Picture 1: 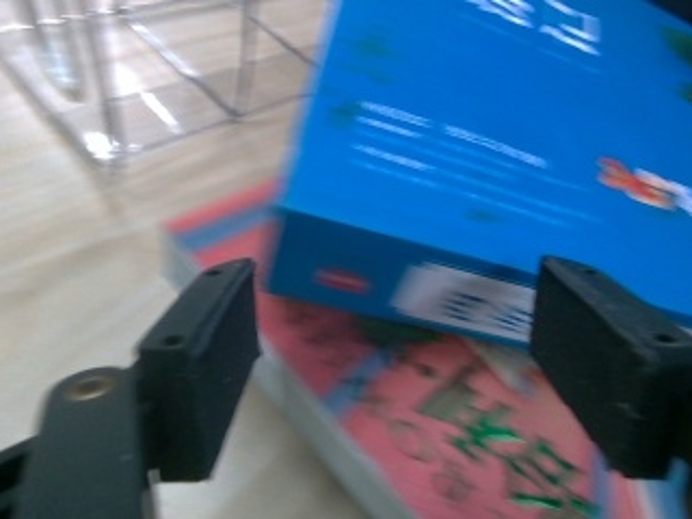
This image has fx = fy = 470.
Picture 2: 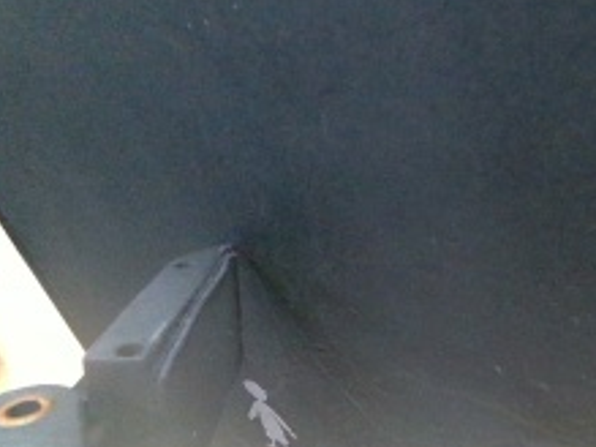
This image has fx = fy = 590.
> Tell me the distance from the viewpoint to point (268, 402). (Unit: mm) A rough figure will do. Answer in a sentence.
I'd estimate 138 millimetres.
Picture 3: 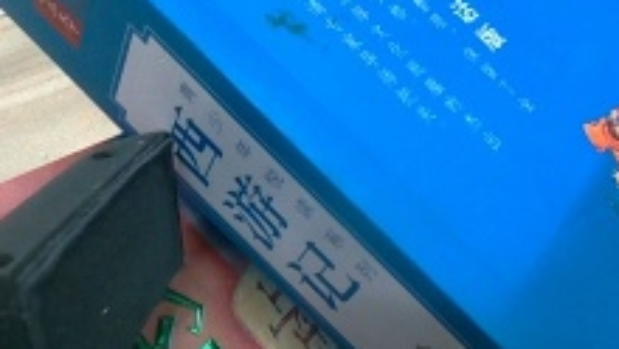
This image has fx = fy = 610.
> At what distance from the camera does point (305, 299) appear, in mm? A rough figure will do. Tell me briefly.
86 millimetres or so.
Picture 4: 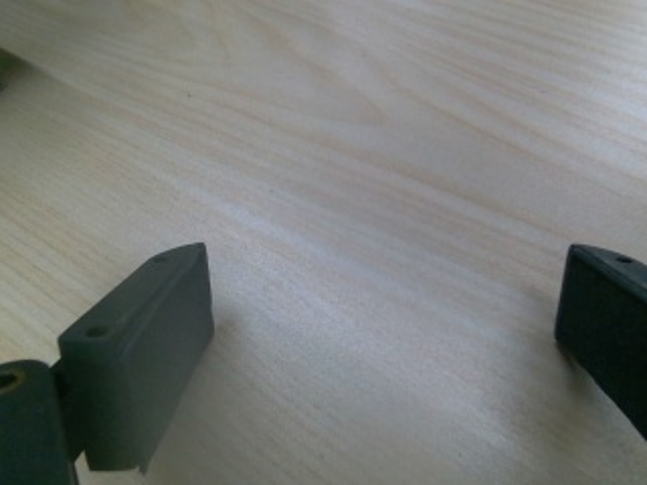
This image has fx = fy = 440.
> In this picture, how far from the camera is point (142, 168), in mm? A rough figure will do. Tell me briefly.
129 millimetres.
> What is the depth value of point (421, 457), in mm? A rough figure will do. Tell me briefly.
About 90 millimetres.
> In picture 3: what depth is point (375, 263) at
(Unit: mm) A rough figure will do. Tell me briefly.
Estimated at 74 millimetres.
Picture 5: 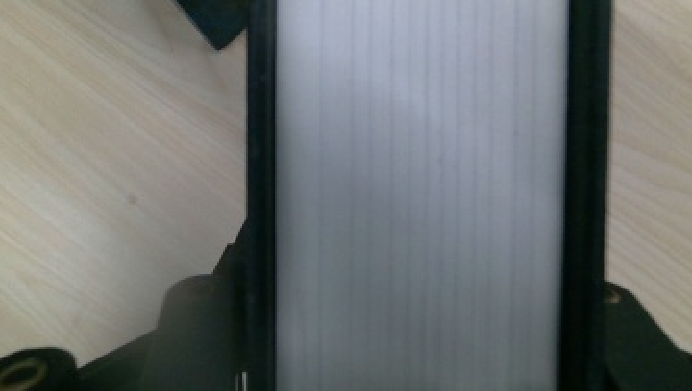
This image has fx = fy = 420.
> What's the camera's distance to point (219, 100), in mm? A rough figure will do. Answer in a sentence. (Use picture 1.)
That's 269 millimetres.
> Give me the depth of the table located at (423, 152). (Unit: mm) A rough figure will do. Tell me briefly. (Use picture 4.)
Estimated at 128 millimetres.
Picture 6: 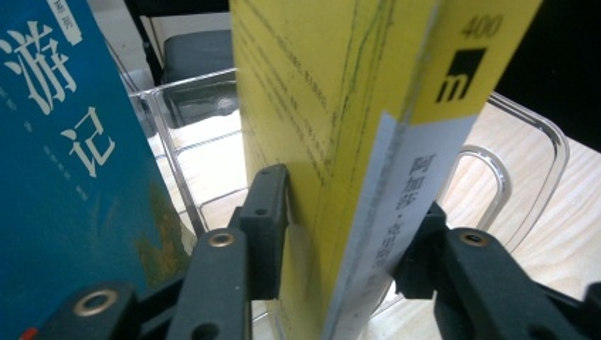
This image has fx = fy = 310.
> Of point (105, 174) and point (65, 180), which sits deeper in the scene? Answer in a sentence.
Point (105, 174) is farther.
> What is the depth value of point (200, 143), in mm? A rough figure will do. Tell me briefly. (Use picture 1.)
244 millimetres from the camera.
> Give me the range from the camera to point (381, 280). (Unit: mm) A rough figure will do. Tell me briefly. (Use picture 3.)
Approximately 75 millimetres.
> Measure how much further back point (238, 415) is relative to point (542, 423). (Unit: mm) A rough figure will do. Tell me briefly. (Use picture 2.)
Approximately 59 millimetres.
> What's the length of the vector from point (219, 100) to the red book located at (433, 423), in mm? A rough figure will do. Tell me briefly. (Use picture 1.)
Estimated: 218 millimetres.
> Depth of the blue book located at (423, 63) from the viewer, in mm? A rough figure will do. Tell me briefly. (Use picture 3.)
85 millimetres, roughly.
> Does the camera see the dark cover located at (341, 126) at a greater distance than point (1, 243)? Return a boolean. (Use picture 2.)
false
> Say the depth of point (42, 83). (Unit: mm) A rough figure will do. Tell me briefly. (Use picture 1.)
Roughly 239 millimetres.
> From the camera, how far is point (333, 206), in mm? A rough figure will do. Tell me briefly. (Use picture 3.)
74 millimetres or so.
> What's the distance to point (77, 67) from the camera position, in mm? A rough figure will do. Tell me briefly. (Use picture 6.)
119 millimetres.
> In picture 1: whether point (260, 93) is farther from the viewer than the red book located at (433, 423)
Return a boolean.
true
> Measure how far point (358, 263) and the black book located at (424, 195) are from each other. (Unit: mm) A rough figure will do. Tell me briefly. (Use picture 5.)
Around 14 millimetres.
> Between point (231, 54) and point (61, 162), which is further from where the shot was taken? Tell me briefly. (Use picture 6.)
point (231, 54)
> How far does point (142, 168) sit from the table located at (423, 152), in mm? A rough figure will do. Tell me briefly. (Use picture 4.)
About 82 millimetres apart.
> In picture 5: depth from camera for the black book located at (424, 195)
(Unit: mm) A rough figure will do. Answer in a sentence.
I'd estimate 60 millimetres.
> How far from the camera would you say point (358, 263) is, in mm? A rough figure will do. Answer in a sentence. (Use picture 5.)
The camera is 61 millimetres from point (358, 263).
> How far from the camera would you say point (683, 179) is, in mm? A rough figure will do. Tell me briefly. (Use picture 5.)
About 259 millimetres from the camera.
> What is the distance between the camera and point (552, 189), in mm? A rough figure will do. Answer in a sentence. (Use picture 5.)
I'd estimate 60 millimetres.
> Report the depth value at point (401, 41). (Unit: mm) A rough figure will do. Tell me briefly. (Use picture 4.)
Approximately 152 millimetres.
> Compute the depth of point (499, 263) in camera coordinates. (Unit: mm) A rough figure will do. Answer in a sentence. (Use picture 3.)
It's 74 millimetres away.
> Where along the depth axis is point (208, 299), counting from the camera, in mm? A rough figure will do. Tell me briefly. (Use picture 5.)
77 millimetres.
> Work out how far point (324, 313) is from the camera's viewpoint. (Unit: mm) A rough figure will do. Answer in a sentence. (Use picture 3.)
The camera is 85 millimetres from point (324, 313).
